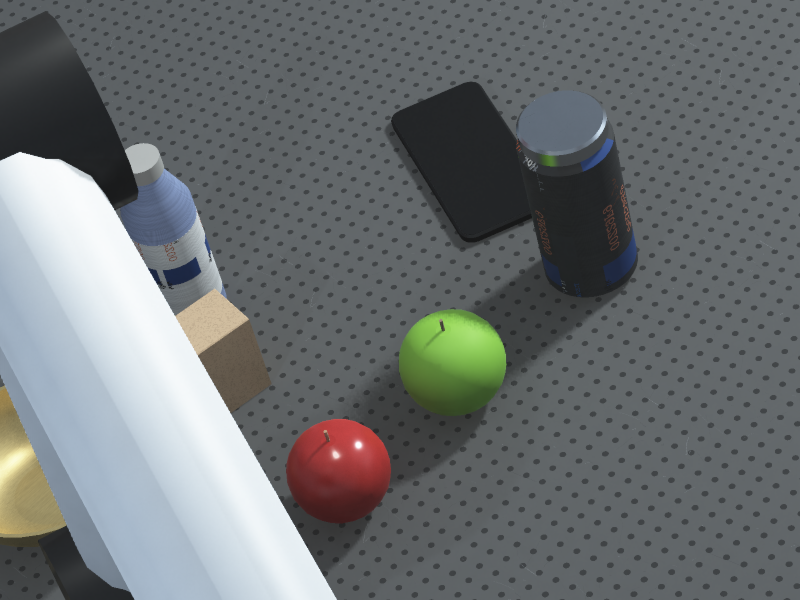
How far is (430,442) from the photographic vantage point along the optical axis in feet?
6.727

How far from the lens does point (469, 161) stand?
2.219m

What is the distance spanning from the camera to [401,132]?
2.254 m

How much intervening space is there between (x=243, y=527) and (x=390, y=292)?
2.684 ft

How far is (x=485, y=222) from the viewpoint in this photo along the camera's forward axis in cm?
217.2

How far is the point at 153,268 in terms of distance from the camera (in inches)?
83.51

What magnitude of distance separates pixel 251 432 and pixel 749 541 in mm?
376

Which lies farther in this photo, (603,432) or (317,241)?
(317,241)

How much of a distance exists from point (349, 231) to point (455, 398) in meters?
0.233

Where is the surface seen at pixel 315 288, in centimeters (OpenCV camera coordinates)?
(-6.3, -0.9, 217.2)

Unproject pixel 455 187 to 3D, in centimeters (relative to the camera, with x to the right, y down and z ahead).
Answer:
(4.2, -8.5, 220.3)

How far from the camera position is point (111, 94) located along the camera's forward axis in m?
2.361

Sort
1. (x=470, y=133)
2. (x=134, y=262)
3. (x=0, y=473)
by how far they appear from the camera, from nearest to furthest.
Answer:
1. (x=134, y=262)
2. (x=0, y=473)
3. (x=470, y=133)

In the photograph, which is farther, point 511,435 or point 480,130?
point 480,130

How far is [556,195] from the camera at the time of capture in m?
2.030

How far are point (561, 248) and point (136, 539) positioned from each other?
0.767 metres

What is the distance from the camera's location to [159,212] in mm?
2084
